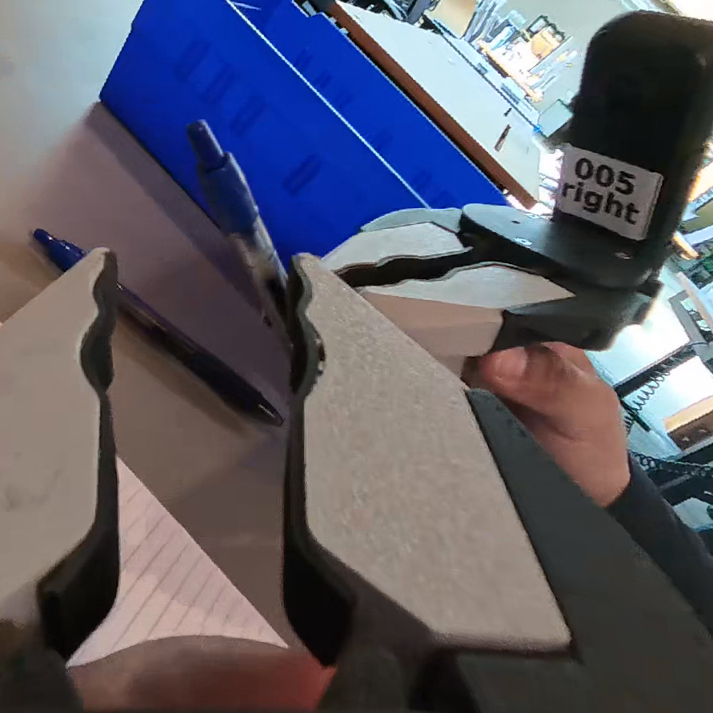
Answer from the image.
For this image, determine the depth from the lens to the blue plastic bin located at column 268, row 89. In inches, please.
Around 13.5 inches
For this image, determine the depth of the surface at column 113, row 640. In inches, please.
Around 7.3 inches
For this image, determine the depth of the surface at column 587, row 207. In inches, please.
Around 11.5 inches
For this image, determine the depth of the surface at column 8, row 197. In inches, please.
Around 10.3 inches
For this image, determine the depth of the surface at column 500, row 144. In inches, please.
Around 79.4 inches
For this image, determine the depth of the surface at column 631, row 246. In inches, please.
Around 11.2 inches
